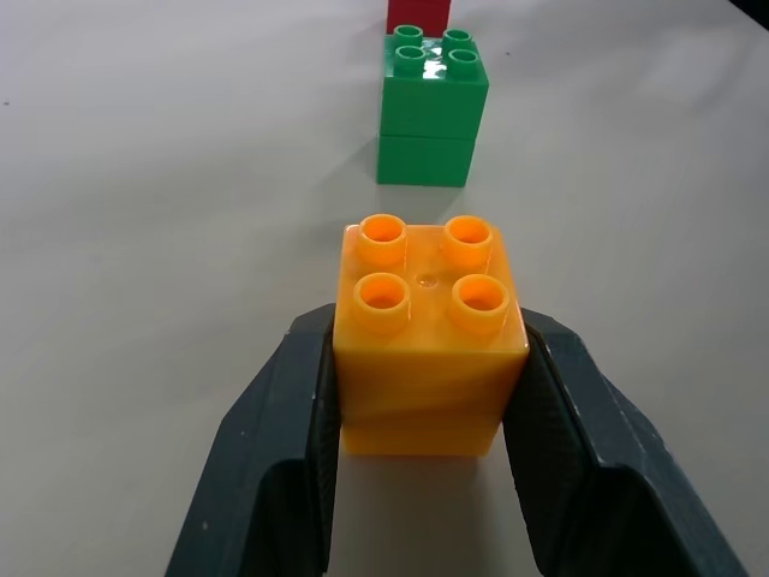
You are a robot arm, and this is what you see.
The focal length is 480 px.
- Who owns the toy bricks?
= I can't tell from the photo who owns them.
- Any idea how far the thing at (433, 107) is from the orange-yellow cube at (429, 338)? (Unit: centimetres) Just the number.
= 9.6
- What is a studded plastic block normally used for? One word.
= Building
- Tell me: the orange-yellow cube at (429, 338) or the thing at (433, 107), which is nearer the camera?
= orange-yellow cube
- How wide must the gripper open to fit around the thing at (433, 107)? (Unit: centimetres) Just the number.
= 3.1
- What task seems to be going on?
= The gripper seems to be picking up or moving a block, perhaps to line up or stack it with others.
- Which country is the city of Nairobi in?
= Nairobi is in Kenya.
